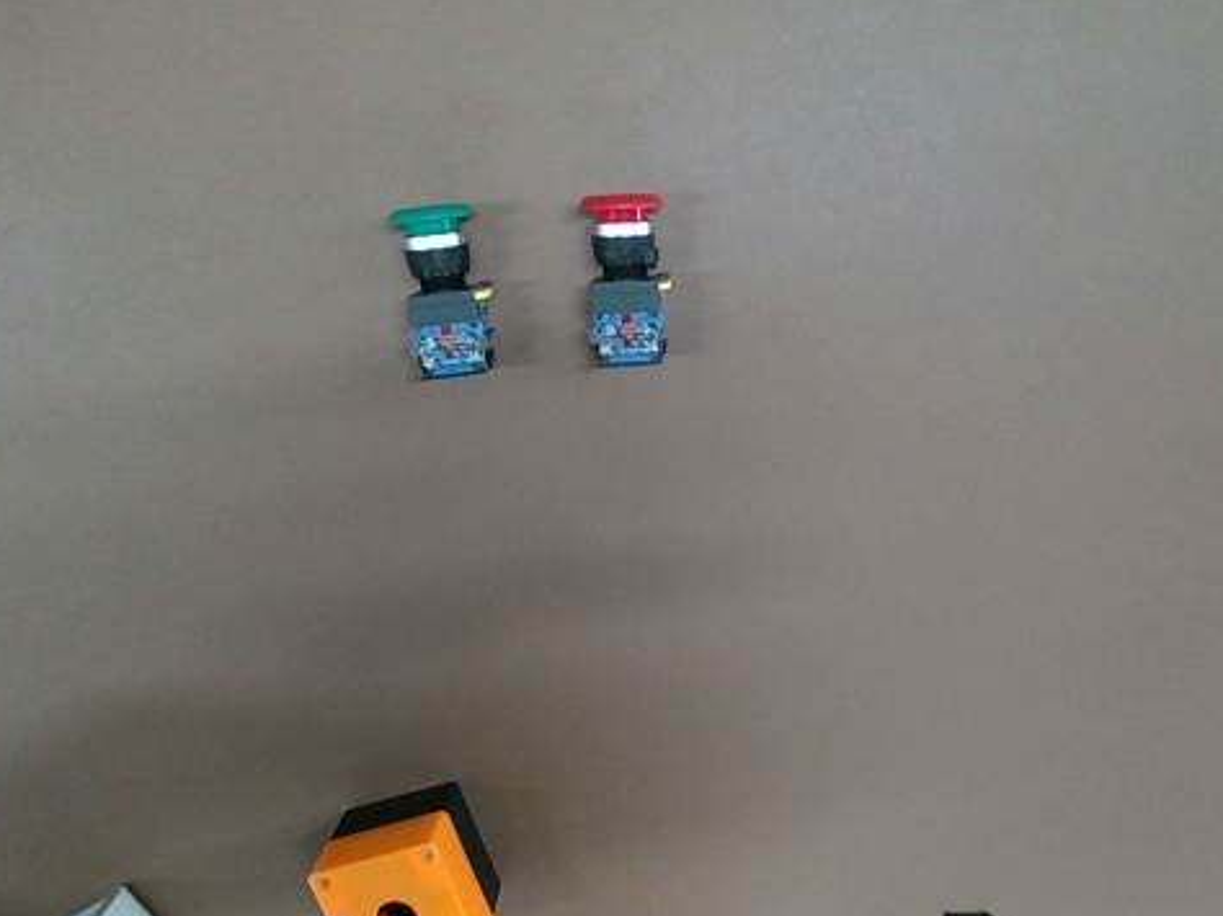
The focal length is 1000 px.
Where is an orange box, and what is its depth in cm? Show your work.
Position in the image: (403, 873)
Edge pixels: (323, 910), (492, 862)
Apparent size = √((492 − 323)² + (910 − 862)²) = 176 px
Physical size ≈ 9.4 cm
Depth = focal length × physical size ÷ apparent size = 1000 × 9.4 ÷ 176 = 53.4 cm
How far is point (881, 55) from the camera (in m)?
0.466
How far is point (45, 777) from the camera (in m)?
0.569
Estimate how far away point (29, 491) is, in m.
0.515
